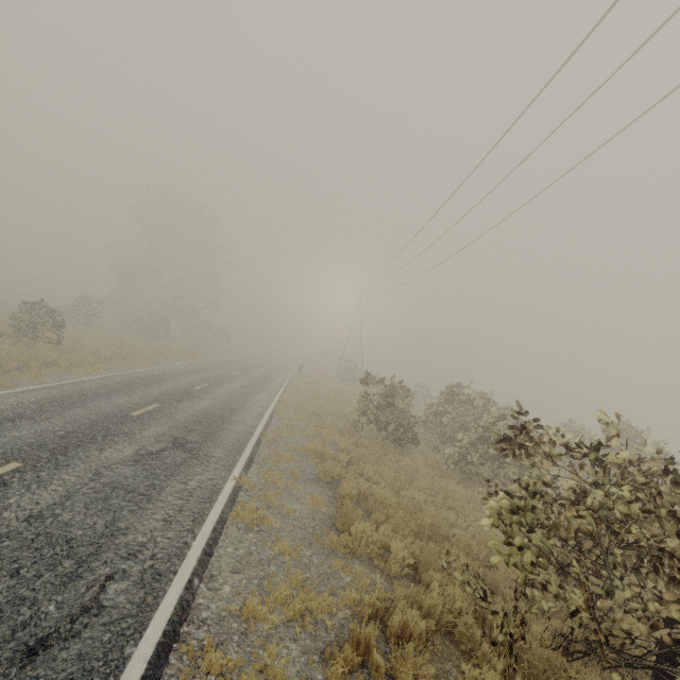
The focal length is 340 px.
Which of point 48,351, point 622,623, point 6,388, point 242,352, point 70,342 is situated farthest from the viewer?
point 242,352

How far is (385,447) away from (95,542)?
36.2 feet

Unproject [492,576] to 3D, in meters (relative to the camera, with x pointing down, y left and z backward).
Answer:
(4.61, -2.97, -6.63)

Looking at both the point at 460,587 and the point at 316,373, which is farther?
the point at 316,373

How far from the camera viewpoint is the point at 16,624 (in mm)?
3410

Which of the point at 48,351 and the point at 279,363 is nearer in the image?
the point at 48,351

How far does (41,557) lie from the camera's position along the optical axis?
4277mm

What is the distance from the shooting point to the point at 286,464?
33.1ft

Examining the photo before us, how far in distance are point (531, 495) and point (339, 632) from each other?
10.4ft

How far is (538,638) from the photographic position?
208 inches

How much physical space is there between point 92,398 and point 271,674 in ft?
33.9

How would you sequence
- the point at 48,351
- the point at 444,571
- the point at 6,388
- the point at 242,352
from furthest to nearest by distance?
the point at 242,352 > the point at 48,351 > the point at 6,388 > the point at 444,571

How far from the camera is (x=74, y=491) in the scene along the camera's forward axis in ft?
18.9

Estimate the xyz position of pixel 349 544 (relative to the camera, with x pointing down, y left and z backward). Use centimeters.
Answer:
(386, -17, -642)

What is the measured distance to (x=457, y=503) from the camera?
30.6 feet

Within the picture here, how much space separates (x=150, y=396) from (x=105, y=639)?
410 inches

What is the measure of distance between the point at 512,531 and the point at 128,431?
29.4 ft

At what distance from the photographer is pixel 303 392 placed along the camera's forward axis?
24969 mm

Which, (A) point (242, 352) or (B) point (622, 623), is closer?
(B) point (622, 623)

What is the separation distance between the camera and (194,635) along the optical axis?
13.0ft
